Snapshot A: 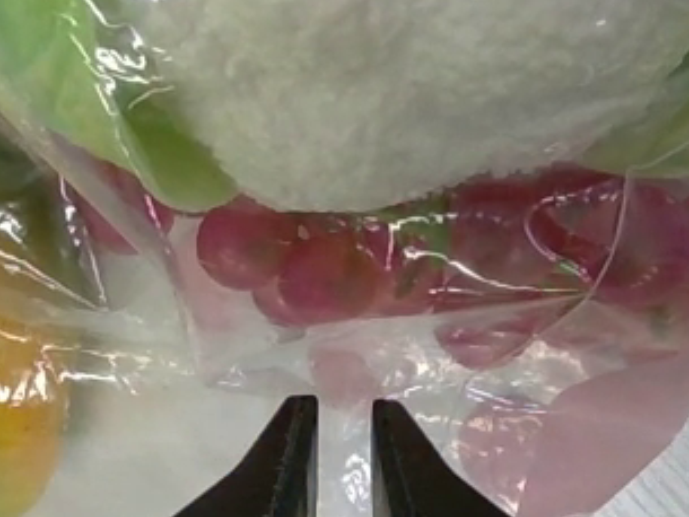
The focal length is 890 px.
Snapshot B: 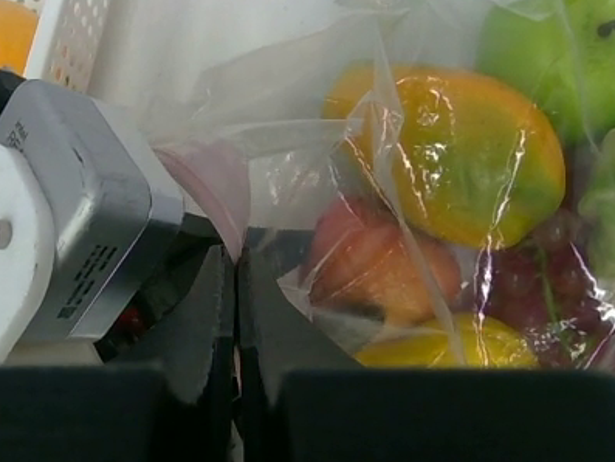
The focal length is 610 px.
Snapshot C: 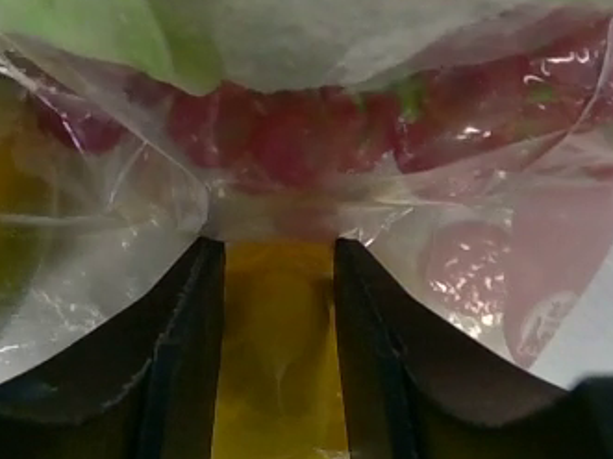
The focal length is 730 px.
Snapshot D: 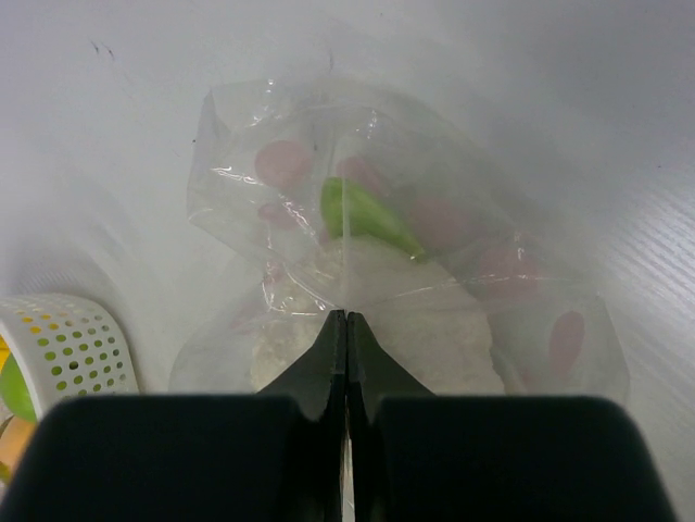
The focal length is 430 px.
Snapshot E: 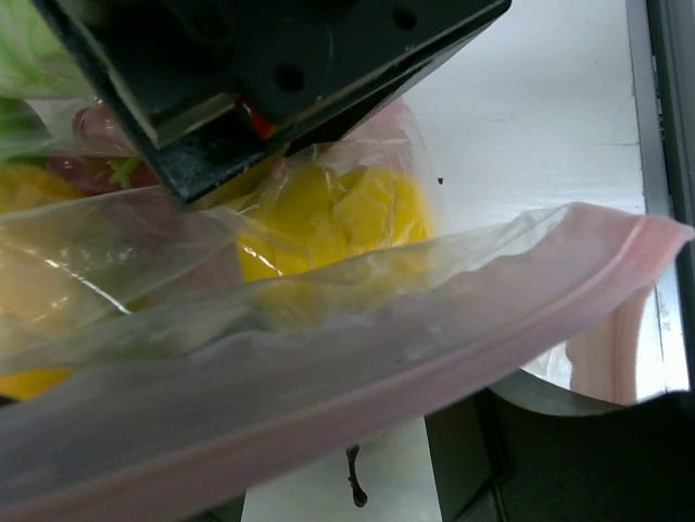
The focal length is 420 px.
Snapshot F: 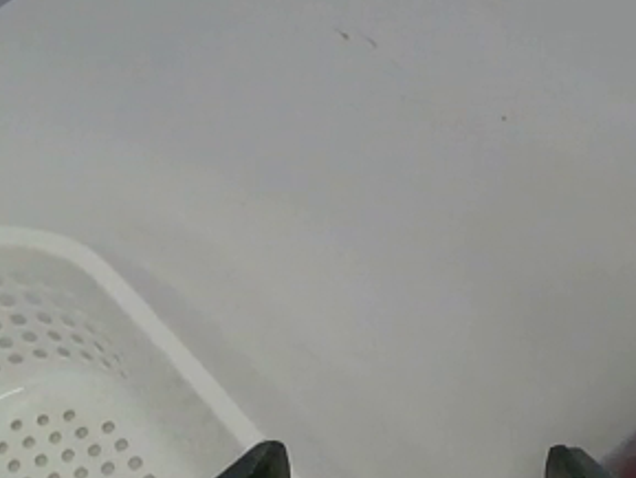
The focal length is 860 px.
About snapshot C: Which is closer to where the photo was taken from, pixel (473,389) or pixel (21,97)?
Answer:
pixel (473,389)
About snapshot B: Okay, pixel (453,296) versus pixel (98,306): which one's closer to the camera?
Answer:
pixel (98,306)
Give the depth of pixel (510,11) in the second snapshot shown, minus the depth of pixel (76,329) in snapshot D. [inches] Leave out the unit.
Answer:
-3.1
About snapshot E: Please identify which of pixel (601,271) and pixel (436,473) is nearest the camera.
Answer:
pixel (436,473)
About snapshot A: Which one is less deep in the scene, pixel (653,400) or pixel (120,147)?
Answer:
pixel (120,147)
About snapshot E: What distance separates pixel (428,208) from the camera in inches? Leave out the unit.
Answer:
6.5
